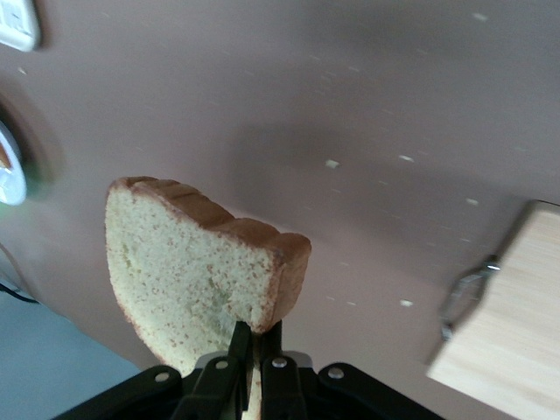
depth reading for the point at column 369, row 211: 12.8 inches
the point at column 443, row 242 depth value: 12.1 inches
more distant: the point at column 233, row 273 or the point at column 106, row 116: the point at column 106, row 116
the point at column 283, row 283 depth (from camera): 5.2 inches
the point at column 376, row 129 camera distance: 11.2 inches
